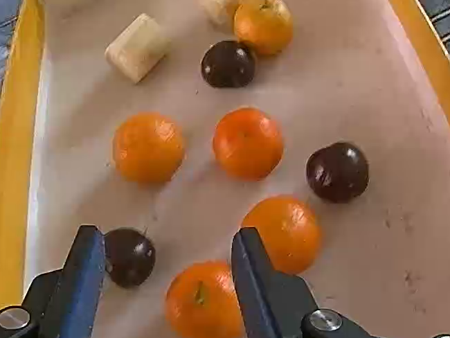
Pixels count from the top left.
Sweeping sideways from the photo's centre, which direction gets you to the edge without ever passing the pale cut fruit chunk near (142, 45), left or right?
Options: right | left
right

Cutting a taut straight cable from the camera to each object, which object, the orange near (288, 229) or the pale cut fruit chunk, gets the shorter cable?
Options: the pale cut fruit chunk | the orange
the orange

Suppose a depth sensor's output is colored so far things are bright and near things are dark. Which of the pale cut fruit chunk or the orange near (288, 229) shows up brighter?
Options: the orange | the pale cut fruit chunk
the pale cut fruit chunk

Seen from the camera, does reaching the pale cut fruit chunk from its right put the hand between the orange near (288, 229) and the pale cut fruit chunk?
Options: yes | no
yes

